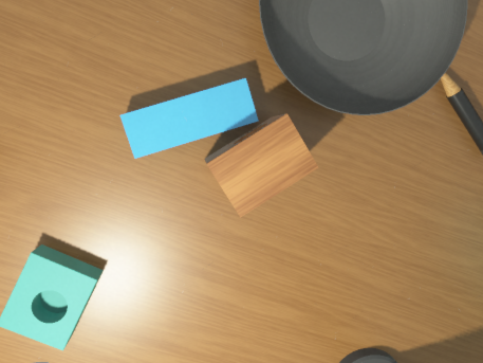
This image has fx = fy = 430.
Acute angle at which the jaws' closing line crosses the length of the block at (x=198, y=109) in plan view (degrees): 18
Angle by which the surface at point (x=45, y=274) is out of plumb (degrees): 90
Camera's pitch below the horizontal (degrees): 81
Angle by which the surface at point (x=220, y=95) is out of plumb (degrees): 90
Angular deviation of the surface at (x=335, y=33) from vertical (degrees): 90
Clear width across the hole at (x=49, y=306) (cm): 3
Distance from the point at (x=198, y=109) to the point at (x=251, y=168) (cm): 9
